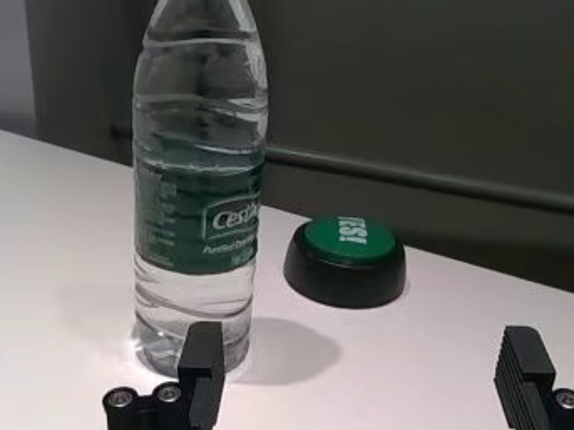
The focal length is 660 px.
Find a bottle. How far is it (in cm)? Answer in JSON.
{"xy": [201, 66], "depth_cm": 27.5}
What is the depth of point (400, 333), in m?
0.408
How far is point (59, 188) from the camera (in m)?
0.545
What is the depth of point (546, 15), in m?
0.822
